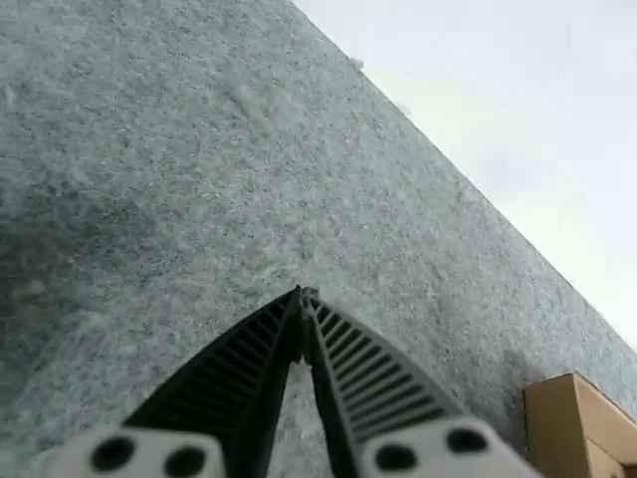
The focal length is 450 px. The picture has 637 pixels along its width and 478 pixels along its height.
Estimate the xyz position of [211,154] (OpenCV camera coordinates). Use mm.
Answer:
(-61, -47, 255)

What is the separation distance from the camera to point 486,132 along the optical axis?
0.434m

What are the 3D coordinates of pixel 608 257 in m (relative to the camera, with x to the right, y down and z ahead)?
(0.308, 0.022, 0.480)

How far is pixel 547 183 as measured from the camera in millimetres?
448

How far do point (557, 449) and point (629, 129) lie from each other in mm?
280

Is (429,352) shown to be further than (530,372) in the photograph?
No

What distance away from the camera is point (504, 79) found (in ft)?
1.309

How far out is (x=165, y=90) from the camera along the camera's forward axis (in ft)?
0.842

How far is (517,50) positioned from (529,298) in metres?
0.222

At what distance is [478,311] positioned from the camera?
356mm

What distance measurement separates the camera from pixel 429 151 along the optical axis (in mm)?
439

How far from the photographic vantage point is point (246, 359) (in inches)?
3.92

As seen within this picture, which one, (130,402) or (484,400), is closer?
(130,402)

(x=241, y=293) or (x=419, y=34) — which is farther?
(x=419, y=34)

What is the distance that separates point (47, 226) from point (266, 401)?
13.7cm

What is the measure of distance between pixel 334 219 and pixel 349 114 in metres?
0.121

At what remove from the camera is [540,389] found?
13.03 inches
